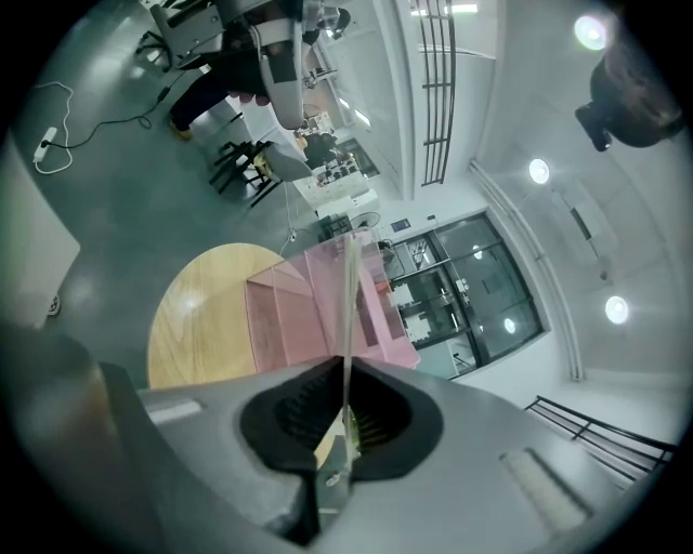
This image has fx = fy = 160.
Subtracting the depth of pixel (230, 198) from that of pixel (352, 190) gives 302cm.
The distance between the lens and pixel (214, 213) is 101cm.
As for pixel (314, 201) and pixel (218, 306), the farther away is pixel (314, 201).
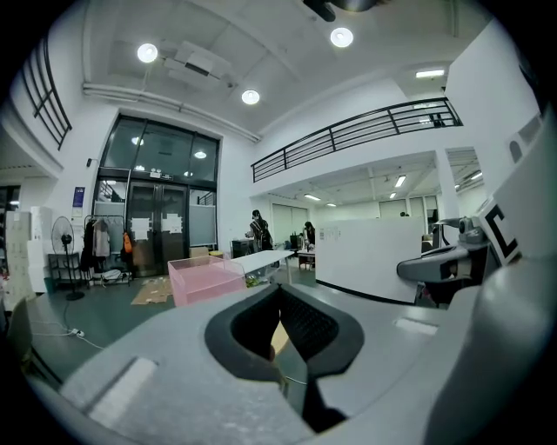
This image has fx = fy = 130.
Subtracting the depth of pixel (274, 98) from that of pixel (353, 208) gives 299cm.
The distance between the lens and pixel (284, 218) is 605cm.
As for pixel (282, 179) and pixel (317, 172), the farther away is pixel (282, 179).
